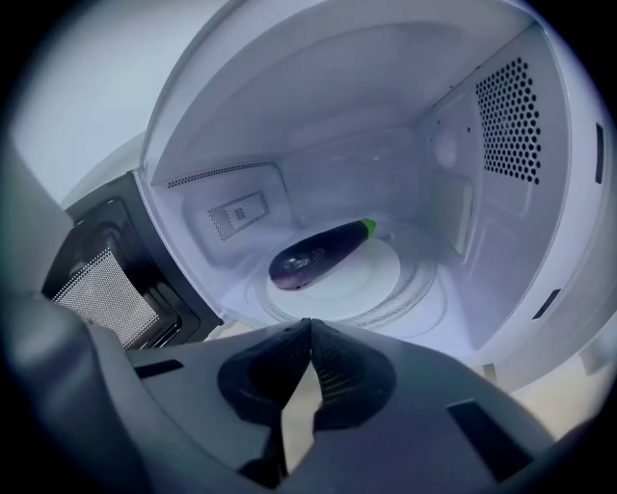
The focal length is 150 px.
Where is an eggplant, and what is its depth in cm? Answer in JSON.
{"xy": [296, 266], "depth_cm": 15.1}
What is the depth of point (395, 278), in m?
0.16
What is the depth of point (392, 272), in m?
0.17
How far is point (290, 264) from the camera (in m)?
0.15
